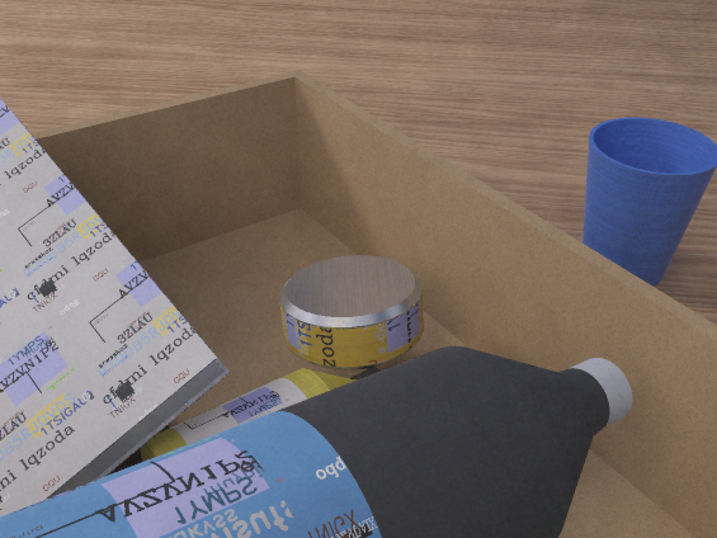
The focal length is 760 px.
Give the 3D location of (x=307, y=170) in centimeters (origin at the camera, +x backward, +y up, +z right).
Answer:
(-62.4, 8.0, -4.1)

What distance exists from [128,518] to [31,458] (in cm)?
15.1

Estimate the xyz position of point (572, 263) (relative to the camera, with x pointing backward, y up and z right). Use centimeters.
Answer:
(-40.3, 0.3, 11.4)

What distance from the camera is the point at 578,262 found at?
40.0cm

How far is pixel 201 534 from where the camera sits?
20.5 centimetres

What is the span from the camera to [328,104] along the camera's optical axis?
22.11 inches

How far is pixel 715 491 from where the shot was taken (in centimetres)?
37.2

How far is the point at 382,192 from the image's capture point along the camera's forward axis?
1.767ft

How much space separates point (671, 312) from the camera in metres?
0.359

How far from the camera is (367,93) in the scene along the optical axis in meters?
0.866

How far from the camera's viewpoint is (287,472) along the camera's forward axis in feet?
0.738

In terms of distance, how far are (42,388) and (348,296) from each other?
0.556 ft

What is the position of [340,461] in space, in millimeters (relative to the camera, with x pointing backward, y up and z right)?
(-232, -58, -5)

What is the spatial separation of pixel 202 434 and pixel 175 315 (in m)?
0.061

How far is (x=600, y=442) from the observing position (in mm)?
432
